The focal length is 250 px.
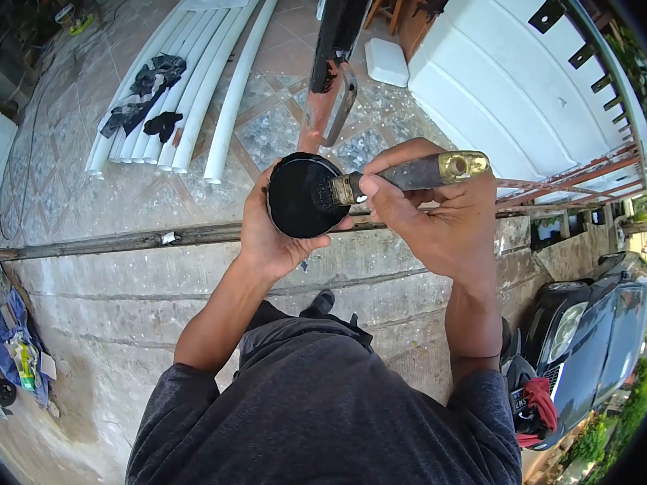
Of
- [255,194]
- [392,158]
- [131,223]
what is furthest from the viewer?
[131,223]

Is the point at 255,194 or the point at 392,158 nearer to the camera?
the point at 392,158

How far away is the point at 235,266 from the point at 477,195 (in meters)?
0.237

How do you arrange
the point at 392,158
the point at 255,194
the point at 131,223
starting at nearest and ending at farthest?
the point at 392,158 → the point at 255,194 → the point at 131,223

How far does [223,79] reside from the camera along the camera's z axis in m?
1.128

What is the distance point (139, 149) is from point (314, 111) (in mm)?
1164

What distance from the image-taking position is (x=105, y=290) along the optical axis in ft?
3.733

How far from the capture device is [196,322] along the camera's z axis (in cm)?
28.8

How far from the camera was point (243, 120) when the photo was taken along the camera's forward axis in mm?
1184

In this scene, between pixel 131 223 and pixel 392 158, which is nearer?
pixel 392 158

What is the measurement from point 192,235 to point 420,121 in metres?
1.598

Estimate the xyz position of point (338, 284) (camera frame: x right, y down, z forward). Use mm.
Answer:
(85, 239, 1421)

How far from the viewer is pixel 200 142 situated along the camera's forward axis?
3.584 ft

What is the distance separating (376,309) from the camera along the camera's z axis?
1.458 metres

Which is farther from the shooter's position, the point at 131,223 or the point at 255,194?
the point at 131,223

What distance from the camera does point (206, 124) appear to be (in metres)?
1.169

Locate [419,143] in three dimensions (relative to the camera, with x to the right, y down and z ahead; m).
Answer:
(0.060, -0.060, 0.137)

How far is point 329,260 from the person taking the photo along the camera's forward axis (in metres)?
1.403

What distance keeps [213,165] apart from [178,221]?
435mm

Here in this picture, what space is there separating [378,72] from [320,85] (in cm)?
132.2

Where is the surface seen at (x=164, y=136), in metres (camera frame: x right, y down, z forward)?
(-0.787, -0.529, 0.972)

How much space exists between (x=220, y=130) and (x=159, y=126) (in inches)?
13.75

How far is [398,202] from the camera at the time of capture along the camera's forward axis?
14.9 cm
